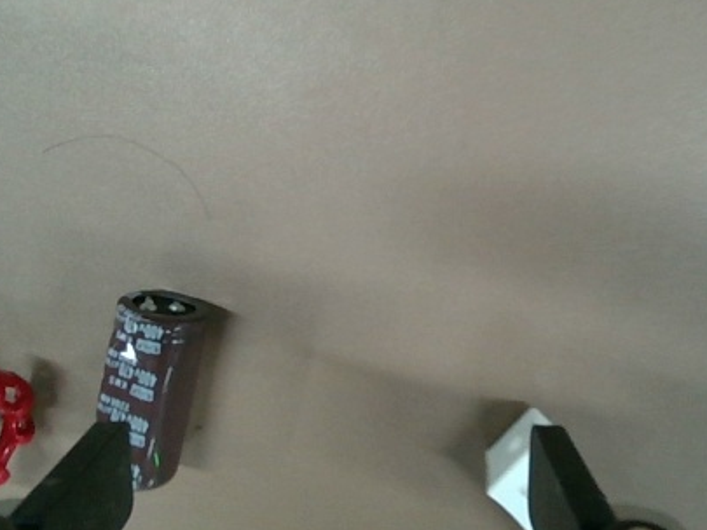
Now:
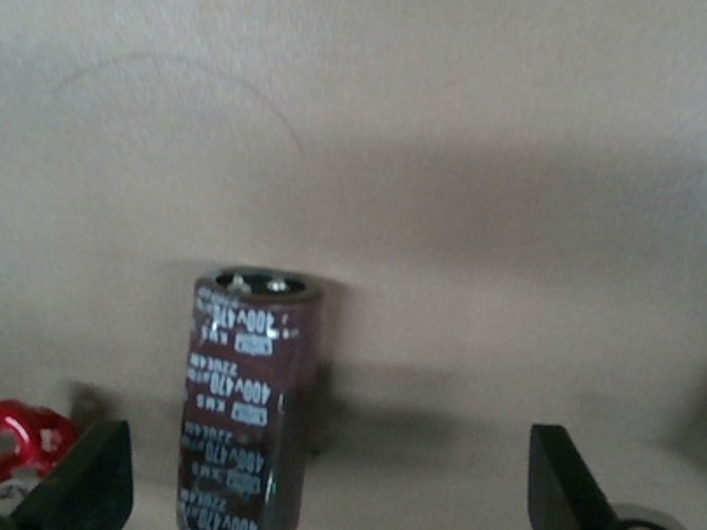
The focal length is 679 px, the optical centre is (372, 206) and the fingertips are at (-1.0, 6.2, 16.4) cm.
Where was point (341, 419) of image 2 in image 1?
[218, 405]
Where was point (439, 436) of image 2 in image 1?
[284, 427]
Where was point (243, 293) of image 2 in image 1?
[148, 311]
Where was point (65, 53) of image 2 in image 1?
[52, 127]
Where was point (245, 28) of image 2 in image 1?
[180, 126]
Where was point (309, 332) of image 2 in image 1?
[192, 342]
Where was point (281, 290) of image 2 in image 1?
[178, 310]
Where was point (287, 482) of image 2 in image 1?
[166, 443]
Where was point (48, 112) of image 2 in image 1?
[37, 167]
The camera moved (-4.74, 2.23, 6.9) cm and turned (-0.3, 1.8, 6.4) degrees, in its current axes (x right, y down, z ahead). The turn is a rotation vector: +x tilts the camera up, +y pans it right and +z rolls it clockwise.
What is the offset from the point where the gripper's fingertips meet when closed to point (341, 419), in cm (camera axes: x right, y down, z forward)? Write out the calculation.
Match in image 1: (218, 405)
Lens distortion: small
With the camera's turn undone = (218, 405) rotated by (0.3, -1.8, -6.4) degrees = (219, 420)
Shift in x = 219 - 341 = -122 px
Pixels from centre = 219 - 372 = -153 px
Depth = (focal length * move right - pixels from centre * move ahead) / shift = (679 * (-4.74) - (-153) * 6.9) / (-122) = (-3218.46 - (-1055.7)) / (-122) = -2162.76 / (-122) = 17.7 cm
Right of the camera = (x - centre x) * depth / focal length = (341 - 372) * 17.7 / 679 = -0.8 cm
Down from the camera = (y - centre y) * depth / focal length = (419 - 206) * 17.7 / 679 = 5.6 cm
Offset = (right, down, depth) - fingertips = (-0.8, 5.6, 17.7) - (-1.0, 6.2, 16.4) = (0.2, -0.6, 1.3) cm
Between the fingers? maybe
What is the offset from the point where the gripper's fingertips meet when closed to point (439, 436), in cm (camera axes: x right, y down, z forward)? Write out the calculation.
Match in image 1: (284, 427)
Lens distortion: small
With the camera's turn undone = (284, 427) rotated by (0.3, -1.8, -6.4) degrees = (288, 434)
Shift in x = 288 - 439 = -151 px
Pixels from centre = 288 - 372 = -84 px
Depth = (focal length * move right - pixels from centre * move ahead) / shift = (679 * (-4.74) - (-84) * 6.9) / (-151) = (-3218.46 - (-579.6)) / (-151) = -2638.86 / (-151) = 17.5 cm
Right of the camera = (x - centre x) * depth / focal length = (439 - 372) * 17.5 / 679 = 1.7 cm
Down from the camera = (y - centre y) * depth / focal length = (436 - 206) * 17.5 / 679 = 5.9 cm
Offset = (right, down, depth) - fingertips = (1.7, 5.9, 17.5) - (-1.0, 6.2, 16.4) = (2.7, -0.3, 1.1) cm
Between the fingers? maybe
